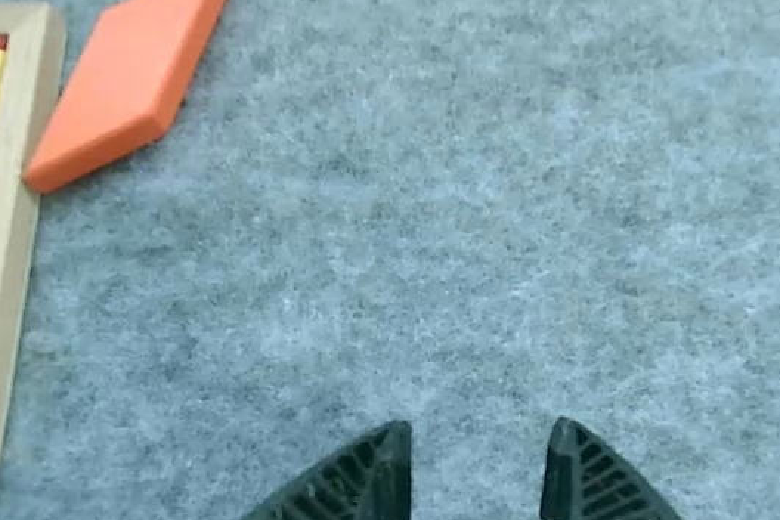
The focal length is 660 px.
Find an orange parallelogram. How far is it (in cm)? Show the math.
Pixel: (129, 70)
Edges: (81, 53), (181, 102)
Apparent span = √((181 - 81)² + (102 - 53)²) = 111 px
Actual span ≈ 2.8 cm
Depth = focal length × actual span / apparent span = 660 × 2.8 / 111 = 16.6 cm
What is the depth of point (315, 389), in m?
0.151
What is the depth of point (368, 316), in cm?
15.4
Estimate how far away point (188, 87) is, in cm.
17.3
